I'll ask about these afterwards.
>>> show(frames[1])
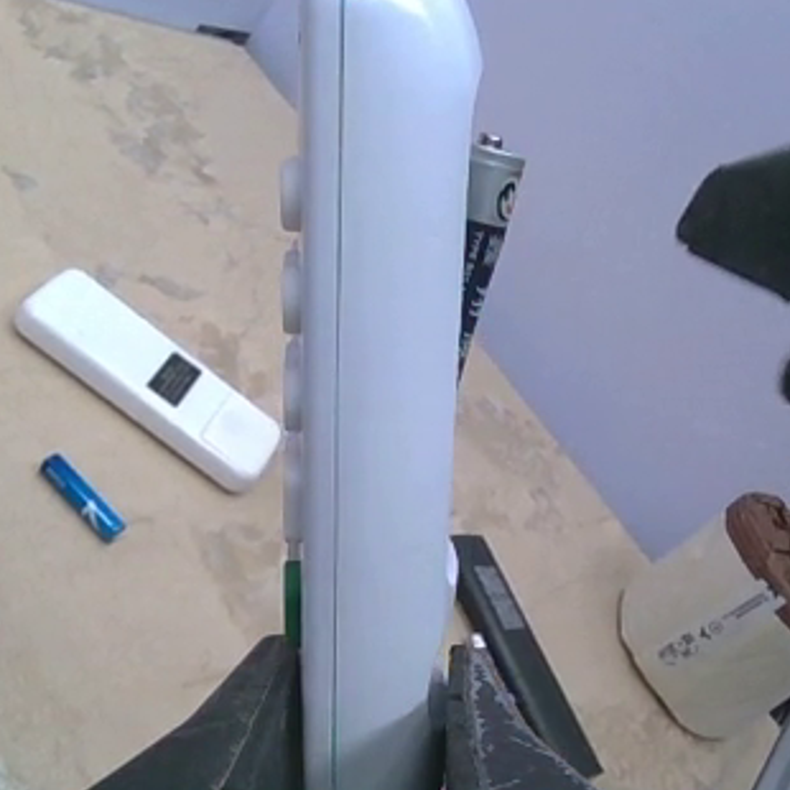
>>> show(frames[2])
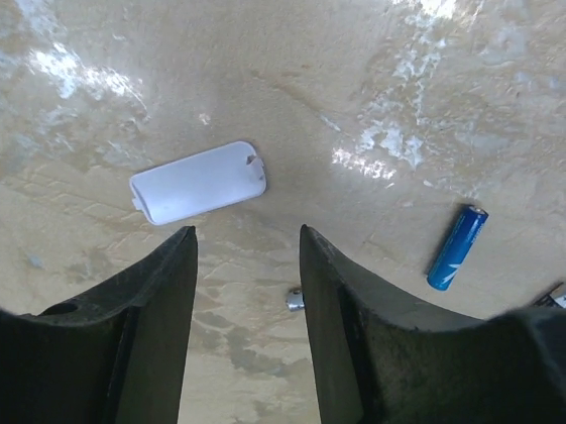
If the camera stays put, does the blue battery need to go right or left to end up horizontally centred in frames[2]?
left
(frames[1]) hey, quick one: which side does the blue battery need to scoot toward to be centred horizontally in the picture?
right
